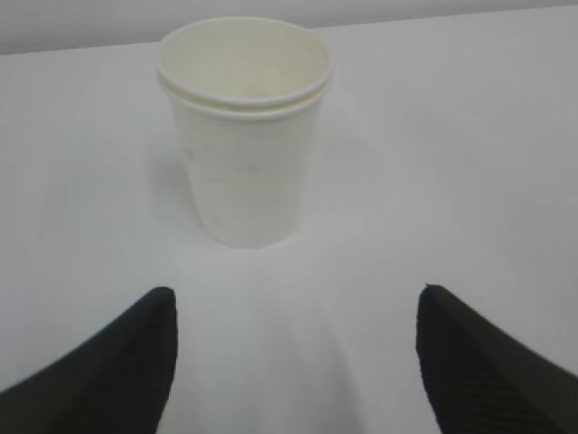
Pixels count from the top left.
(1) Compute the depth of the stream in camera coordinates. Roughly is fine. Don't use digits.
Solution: Not in view
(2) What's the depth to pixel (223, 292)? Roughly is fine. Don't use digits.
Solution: Twenty centimetres
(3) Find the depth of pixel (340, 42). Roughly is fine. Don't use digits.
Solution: Forty centimetres
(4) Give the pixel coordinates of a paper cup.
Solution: (243, 135)
